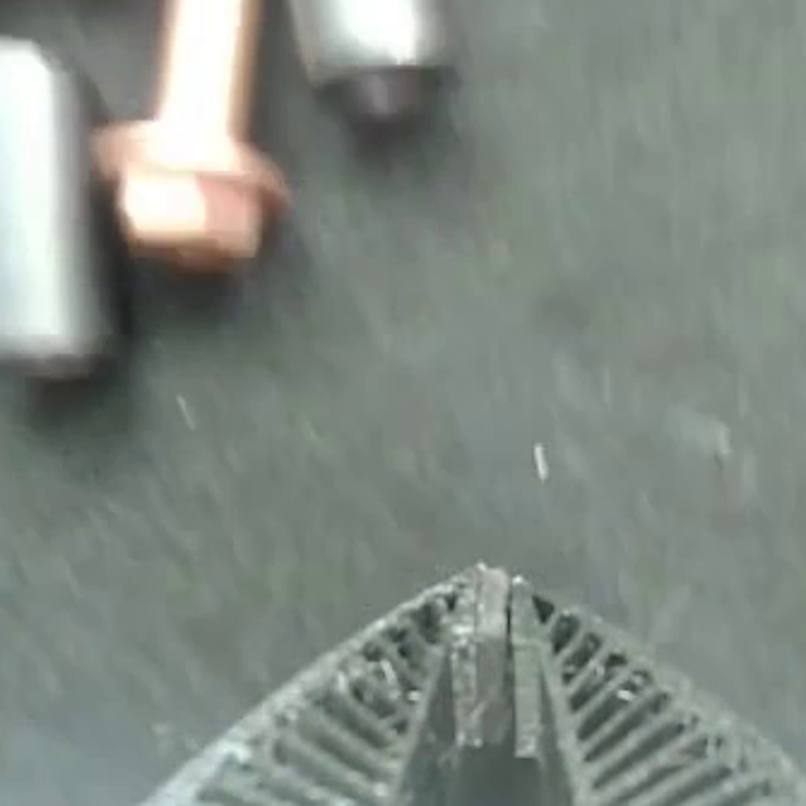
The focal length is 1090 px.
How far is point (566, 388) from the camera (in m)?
0.136
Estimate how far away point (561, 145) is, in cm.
13.7
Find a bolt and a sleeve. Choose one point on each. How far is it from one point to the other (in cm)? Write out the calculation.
Bolt: at (203, 114), depth ≈ 13.4 cm
Sleeve: at (10, 198), depth ≈ 13.2 cm
Gap across the image ≈ 2.5 cm
Depth gap = 13.4 - 13.2 = 0.2 cm
Distance = √(gap across the image² + depth gap²) = √(2.5² + 0.2²) = 2.5 cm
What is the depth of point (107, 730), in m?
0.135
